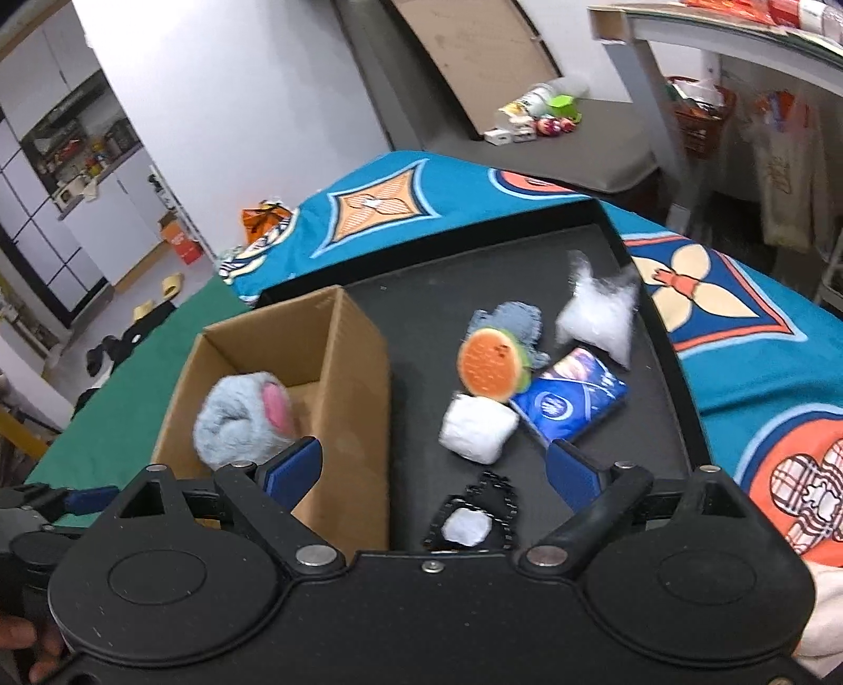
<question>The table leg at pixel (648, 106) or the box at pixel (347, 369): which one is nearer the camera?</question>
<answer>the box</answer>
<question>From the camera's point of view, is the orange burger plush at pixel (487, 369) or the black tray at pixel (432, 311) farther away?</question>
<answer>the black tray</answer>
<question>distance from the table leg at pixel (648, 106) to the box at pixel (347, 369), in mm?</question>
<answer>460 millimeters</answer>
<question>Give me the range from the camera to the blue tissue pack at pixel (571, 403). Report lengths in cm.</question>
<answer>25.6 centimeters</answer>
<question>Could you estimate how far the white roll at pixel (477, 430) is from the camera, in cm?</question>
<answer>25.8 centimeters</answer>
